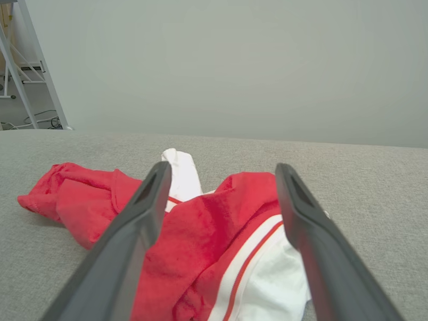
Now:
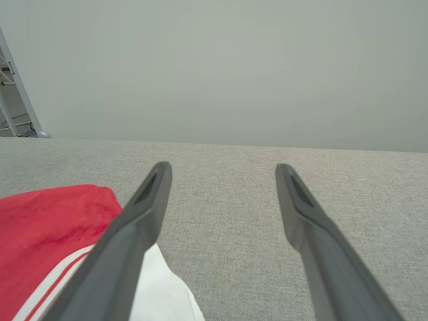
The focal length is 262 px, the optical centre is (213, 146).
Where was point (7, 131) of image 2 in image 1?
[30, 127]
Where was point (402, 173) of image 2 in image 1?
[405, 164]
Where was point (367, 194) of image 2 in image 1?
[372, 180]
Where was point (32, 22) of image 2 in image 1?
[64, 24]
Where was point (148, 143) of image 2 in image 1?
[172, 136]
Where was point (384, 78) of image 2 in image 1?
[392, 79]
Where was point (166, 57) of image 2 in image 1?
[187, 58]
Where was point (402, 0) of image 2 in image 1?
[410, 7]
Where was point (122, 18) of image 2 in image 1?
[148, 22]
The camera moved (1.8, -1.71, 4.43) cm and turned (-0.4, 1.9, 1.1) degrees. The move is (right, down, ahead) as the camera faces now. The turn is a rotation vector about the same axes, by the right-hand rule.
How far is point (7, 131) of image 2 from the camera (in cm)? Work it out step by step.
Match in image 1: (30, 127)
Lens distortion: small
With the camera's turn undone = (30, 127) rotated by (0.4, -1.9, -1.1) degrees = (16, 128)
Disparity in x = 16 - 7 = 9 px, too small to triangulate
Estimated depth ≈ 146.5 cm
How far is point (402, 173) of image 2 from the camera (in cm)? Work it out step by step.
Match in image 1: (405, 164)
Lens distortion: small
With the camera's turn undone = (405, 164) rotated by (0.4, -1.9, -1.1) degrees = (392, 158)
Disparity in y = 158 - 173 = -15 px
Pixels from centre = 158 - 146 = 12 px
Depth = (focal length * move down - pixels from centre * move ahead) / disparity = (262 * (-1.71) - 12 * 4.43) / (-15) = (-448.02 - 53.16) / (-15) = -501.18 / (-15) = 33.4 cm
